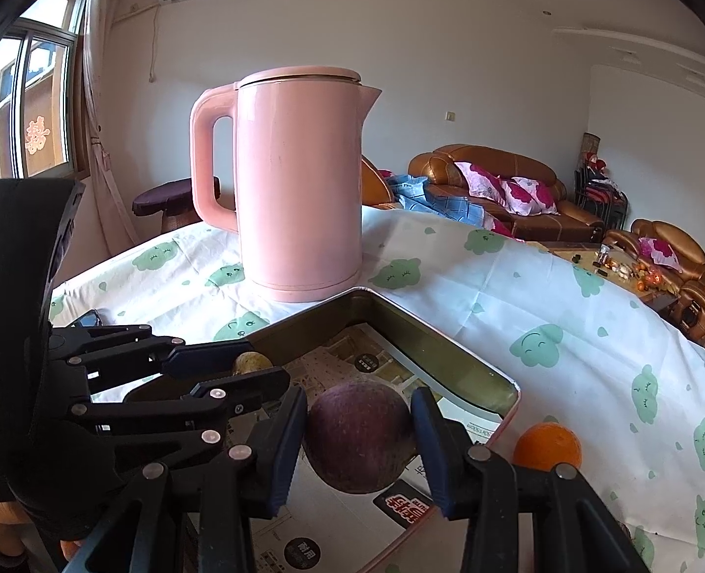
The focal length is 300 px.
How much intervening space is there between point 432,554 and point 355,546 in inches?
1.67

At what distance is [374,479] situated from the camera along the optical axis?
9.3 centimetres

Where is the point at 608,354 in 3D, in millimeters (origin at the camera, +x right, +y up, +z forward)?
(265, -62, 223)

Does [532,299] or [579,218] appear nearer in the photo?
[532,299]

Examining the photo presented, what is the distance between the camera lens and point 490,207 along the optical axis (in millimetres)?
1905

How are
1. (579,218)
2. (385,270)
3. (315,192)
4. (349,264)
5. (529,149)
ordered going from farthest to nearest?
(529,149) > (579,218) > (385,270) > (349,264) > (315,192)

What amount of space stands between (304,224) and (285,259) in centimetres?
4.1

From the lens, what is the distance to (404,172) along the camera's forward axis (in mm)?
2560

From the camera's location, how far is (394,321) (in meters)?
0.232

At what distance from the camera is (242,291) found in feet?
1.043

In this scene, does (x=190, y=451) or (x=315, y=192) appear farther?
(x=315, y=192)

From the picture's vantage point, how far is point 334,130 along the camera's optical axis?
23.8 cm

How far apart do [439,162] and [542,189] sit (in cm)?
115.7

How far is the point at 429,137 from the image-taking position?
96.96 inches

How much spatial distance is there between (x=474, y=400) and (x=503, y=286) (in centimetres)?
15.8

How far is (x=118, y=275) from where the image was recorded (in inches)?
12.00

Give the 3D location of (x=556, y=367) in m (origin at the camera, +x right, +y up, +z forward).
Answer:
(0.190, -0.071, 0.226)

